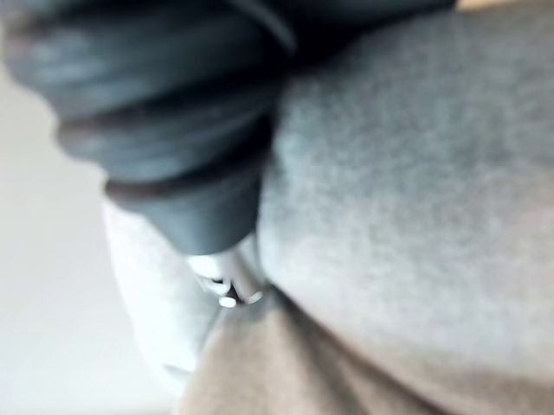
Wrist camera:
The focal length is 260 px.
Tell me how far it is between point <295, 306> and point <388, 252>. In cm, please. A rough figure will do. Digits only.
3
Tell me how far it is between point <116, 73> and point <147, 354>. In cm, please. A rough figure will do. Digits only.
10
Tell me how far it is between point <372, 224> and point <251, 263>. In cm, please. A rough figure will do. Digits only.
4
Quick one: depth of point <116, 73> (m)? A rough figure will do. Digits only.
0.05
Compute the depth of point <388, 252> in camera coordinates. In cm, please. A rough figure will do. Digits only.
6
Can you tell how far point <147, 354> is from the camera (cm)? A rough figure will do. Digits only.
10
